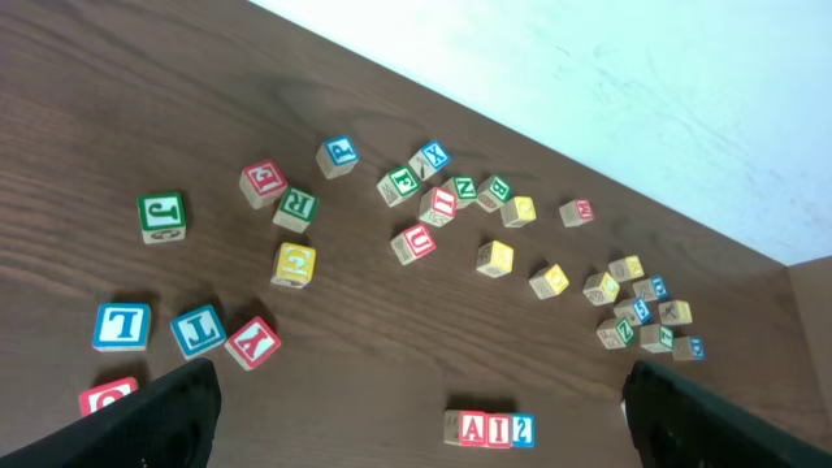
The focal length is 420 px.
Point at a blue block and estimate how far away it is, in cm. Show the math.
Location: (198, 326)
Edges: (189, 312), (207, 350)
Span in the image = √((207 - 189)² + (350 - 312)²) = 42 px
Physical span ≈ 3.2 cm
Depth = focal length × physical span / span in the image = 420 × 3.2 / 42 = 32.0 cm
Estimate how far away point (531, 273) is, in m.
0.540
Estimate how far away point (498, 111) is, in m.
0.590
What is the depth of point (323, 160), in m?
0.432
